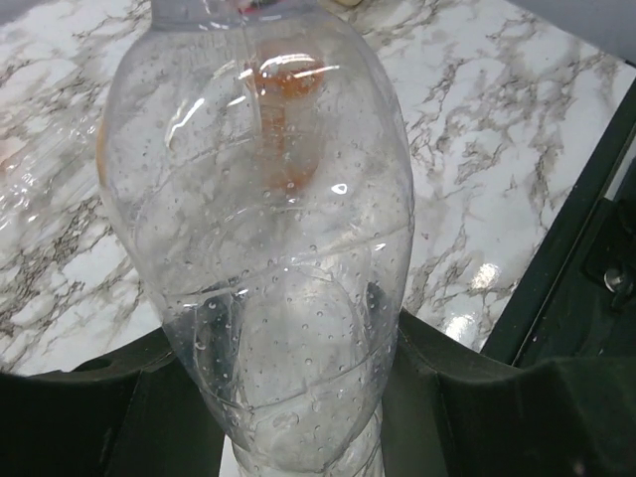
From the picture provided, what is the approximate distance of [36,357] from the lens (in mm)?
352

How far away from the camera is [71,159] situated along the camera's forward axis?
432 millimetres

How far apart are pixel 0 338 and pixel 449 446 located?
1.428ft

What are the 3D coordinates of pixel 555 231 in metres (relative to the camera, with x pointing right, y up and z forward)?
(0.267, 0.014, 0.440)

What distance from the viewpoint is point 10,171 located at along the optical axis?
0.421 metres

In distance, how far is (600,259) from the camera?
428 millimetres

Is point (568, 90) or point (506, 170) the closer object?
point (506, 170)

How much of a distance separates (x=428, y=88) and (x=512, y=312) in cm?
29.9

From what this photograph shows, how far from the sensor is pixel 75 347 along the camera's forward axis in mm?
358

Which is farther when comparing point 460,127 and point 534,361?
point 460,127

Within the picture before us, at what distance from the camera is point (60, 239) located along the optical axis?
15.57 inches

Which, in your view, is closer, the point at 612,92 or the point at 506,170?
the point at 506,170

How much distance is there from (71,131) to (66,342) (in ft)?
0.799

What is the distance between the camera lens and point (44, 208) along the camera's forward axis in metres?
0.407

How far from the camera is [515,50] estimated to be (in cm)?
54.5

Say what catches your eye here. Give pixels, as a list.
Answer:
- bottle (268, 248)

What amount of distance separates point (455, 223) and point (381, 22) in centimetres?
31.9

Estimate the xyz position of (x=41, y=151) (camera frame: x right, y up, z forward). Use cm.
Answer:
(-31.5, 10.3, 43.3)
